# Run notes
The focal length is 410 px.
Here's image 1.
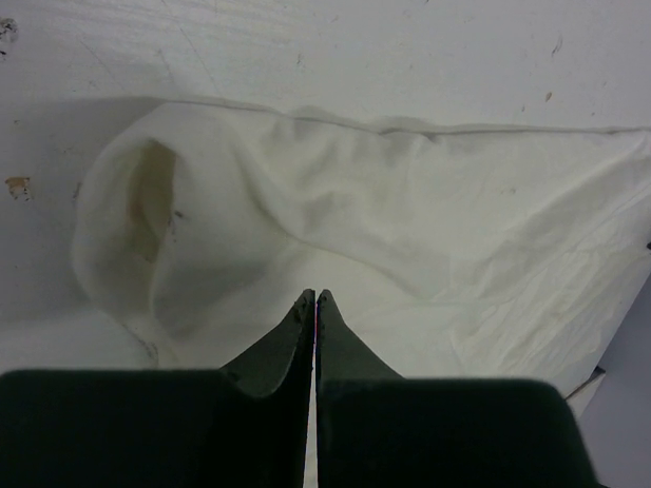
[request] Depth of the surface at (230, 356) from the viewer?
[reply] ~6.9 inches.
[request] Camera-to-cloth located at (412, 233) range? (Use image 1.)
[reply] ~8.4 inches.
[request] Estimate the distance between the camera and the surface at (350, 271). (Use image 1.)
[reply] ~7.8 inches.
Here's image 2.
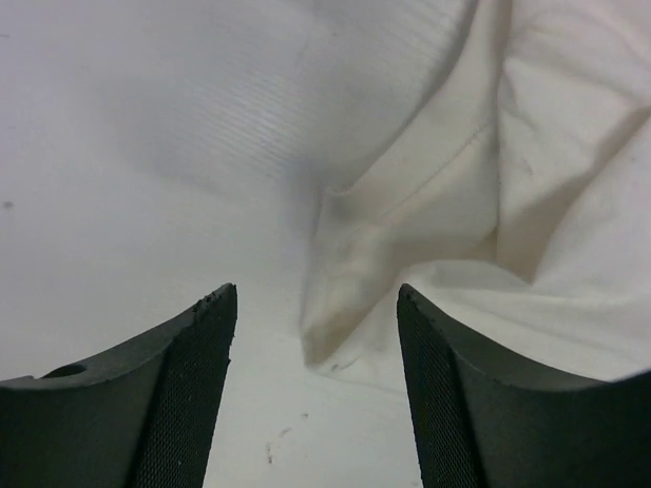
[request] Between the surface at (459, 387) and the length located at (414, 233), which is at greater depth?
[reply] The length located at (414, 233).
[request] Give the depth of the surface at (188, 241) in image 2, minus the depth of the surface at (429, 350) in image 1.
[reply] -3.6 inches.
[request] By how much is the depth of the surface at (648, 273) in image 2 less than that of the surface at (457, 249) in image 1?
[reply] 2.9 inches.
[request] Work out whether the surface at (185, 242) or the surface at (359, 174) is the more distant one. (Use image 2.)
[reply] The surface at (185, 242).
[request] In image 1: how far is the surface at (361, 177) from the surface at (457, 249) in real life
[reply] ~4.1 inches.
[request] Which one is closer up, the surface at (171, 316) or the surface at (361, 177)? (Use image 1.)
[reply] The surface at (171, 316).
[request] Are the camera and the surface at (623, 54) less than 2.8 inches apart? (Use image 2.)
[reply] Nope.
